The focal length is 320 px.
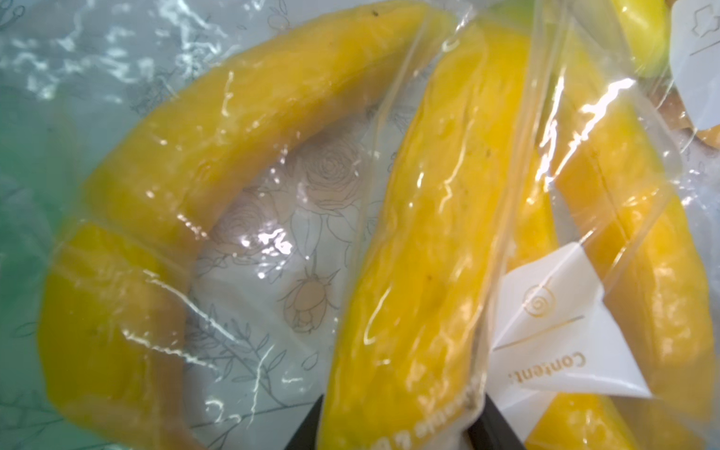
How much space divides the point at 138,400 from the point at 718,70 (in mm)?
239

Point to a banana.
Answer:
(430, 241)

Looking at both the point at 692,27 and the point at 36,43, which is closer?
the point at 692,27

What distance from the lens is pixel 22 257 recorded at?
12.2 cm

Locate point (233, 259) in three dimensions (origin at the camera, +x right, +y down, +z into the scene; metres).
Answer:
(-0.048, 0.013, 0.129)

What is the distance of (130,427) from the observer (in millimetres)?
107

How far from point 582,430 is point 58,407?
0.517ft

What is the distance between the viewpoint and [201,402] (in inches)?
4.58

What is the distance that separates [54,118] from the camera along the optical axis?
5.41 inches

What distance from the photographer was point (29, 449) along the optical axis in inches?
4.31

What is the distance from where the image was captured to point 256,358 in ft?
0.399

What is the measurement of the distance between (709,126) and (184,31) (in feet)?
0.752

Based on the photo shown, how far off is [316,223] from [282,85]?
5.2 centimetres

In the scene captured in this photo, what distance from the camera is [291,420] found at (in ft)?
0.384

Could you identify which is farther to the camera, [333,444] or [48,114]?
[48,114]

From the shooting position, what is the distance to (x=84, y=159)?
13.4cm

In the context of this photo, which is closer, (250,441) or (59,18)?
(250,441)

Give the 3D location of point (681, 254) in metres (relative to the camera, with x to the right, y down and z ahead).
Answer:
(0.126, 0.011, 0.110)
